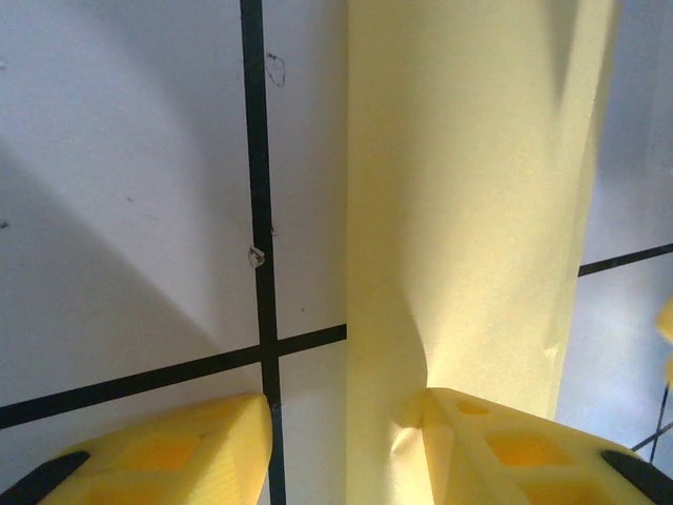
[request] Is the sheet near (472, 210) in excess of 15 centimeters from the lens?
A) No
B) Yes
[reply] A
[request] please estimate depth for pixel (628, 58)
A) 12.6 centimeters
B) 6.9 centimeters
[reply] A
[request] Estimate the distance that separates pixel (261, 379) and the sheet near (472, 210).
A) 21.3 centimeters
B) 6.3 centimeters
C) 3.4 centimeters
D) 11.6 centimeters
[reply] B
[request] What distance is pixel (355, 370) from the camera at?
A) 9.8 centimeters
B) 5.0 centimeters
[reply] A
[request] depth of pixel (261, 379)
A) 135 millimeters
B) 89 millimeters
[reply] B
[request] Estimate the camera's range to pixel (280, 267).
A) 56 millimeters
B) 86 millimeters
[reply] B
